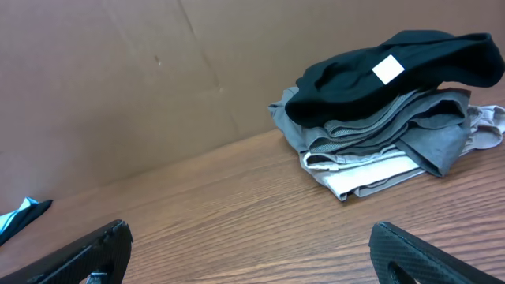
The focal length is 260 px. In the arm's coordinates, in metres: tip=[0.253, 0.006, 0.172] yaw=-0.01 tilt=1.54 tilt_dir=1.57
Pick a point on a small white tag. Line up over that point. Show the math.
Small white tag: pixel (388, 69)
Spot straight below the gripper: below the image
Error right in the image ≈ 0.159 m
Error up in the image ≈ 0.243 m
Image right, in the arm's axes = (cos(yaw), sin(yaw)) = (cos(-0.01), sin(-0.01)) = (1.000, -0.010)
Image up, in the arm's axes = (-sin(yaw), cos(yaw)) = (0.010, 1.000)
Move = error right × image right + error up × image up = 0.159 × (1.000, -0.010) + 0.243 × (0.010, 1.000) = (0.161, 0.241) m
Goal = tip + move = (0.253, 0.006) + (0.161, 0.241) = (0.414, 0.247) m
Distance to move = √(0.161² + 0.241²) = 0.290 m
Lined up before moving (within 0.02 m)? 0.290 ≥ 0.02, so no
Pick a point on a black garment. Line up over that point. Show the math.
Black garment: pixel (344, 93)
Spot straight below the gripper: below the image
Error right in the image ≈ 0.104 m
Error up in the image ≈ 0.246 m
Image right, in the arm's axes = (cos(yaw), sin(yaw)) = (cos(-0.01), sin(-0.01)) = (1.000, -0.010)
Image up, in the arm's axes = (-sin(yaw), cos(yaw)) = (0.010, 1.000)
Move = error right × image right + error up × image up = 0.104 × (1.000, -0.010) + 0.246 × (0.010, 1.000) = (0.106, 0.245) m
Goal = tip + move = (0.253, 0.006) + (0.106, 0.245) = (0.359, 0.251) m
Distance to move = √(0.106² + 0.245²) = 0.267 m
Lined up before moving (within 0.02 m)? 0.267 ≥ 0.02, so no
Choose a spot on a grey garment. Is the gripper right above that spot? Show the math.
Grey garment: pixel (435, 110)
Spot straight below the gripper: below the image
Error right in the image ≈ 0.201 m
Error up in the image ≈ 0.229 m
Image right, in the arm's axes = (cos(yaw), sin(yaw)) = (cos(-0.01), sin(-0.01)) = (1.000, -0.010)
Image up, in the arm's axes = (-sin(yaw), cos(yaw)) = (0.010, 1.000)
Move = error right × image right + error up × image up = 0.201 × (1.000, -0.010) + 0.229 × (0.010, 1.000) = (0.203, 0.227) m
Goal = tip + move = (0.253, 0.006) + (0.203, 0.227) = (0.456, 0.233) m
Distance to move = √(0.203² + 0.227²) = 0.305 m
Lined up (within 0.02 m)? 0.305 ≥ 0.02, so no
